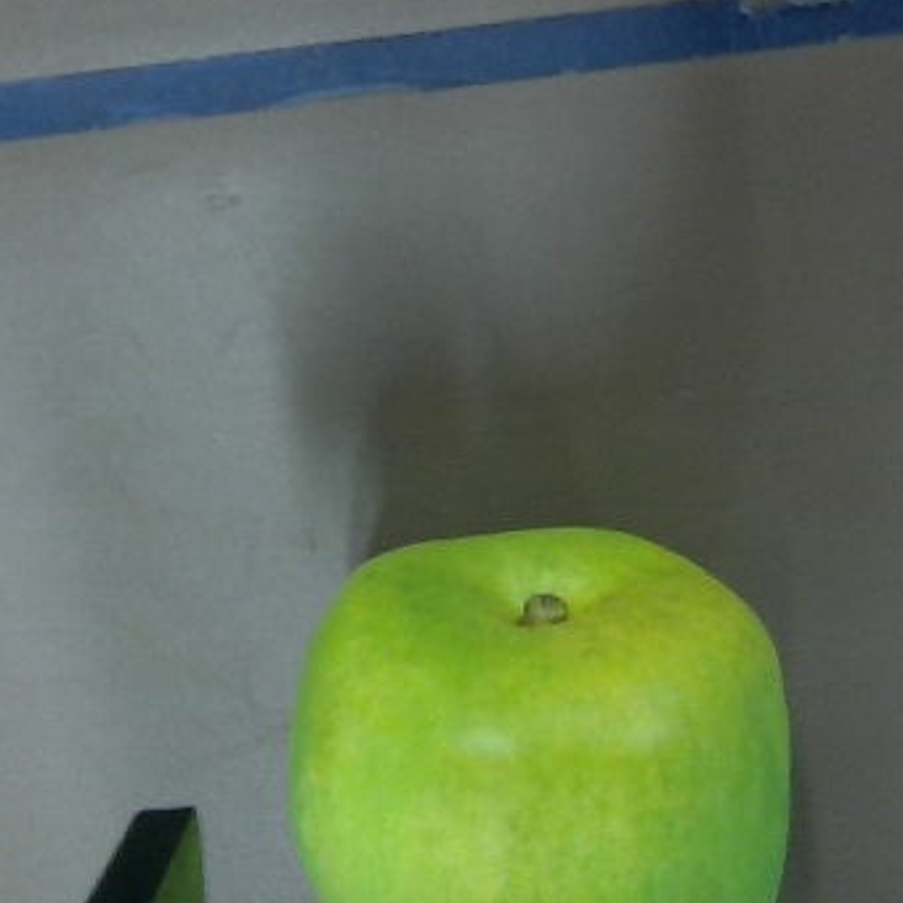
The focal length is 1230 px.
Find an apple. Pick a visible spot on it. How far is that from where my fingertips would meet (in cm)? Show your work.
Where the fingertips would meet: at (570, 831), depth ≈ 16.0 cm
Apple: at (540, 798), depth ≈ 17.3 cm
Forward = object depth − fingertip depth = 17.3 − 16.0 = 1.3 cm
Right of the fingertips ≈ -0.3 cm
Down from the fingertips ≈ 0.0 cm
Straight-line distance = √(forward² + right² + down²) = √(1.3² + (-0.3)² + 0.0²) = 1.3 cm
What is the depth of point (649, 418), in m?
0.224
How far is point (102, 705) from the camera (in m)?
0.237
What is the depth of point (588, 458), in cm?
22.6
